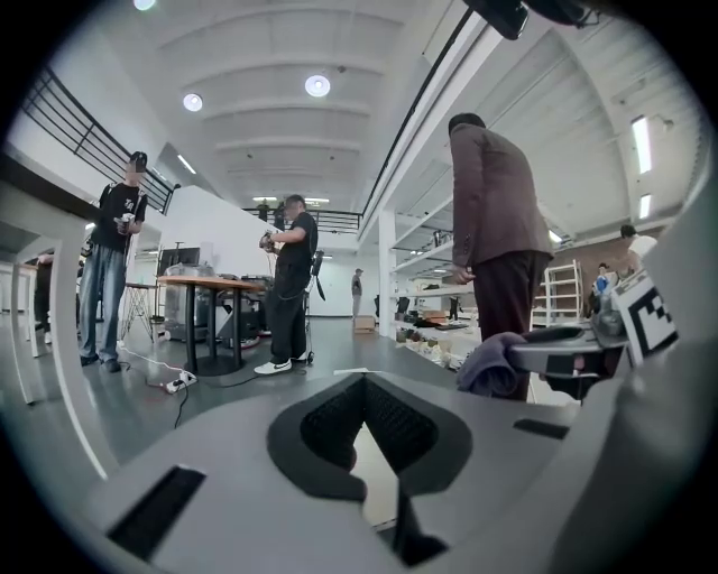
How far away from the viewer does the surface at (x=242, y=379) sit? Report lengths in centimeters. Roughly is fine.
The depth is 105 cm.
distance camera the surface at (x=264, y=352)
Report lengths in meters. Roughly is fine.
About 1.75 m from the camera.
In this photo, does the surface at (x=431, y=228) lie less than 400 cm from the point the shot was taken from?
yes
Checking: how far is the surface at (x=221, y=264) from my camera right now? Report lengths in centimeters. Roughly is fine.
Roughly 307 cm from the viewpoint.
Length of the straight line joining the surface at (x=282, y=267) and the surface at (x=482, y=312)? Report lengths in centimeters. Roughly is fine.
I'd say 139 cm.
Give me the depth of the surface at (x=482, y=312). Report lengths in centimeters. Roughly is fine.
Close to 51 cm.
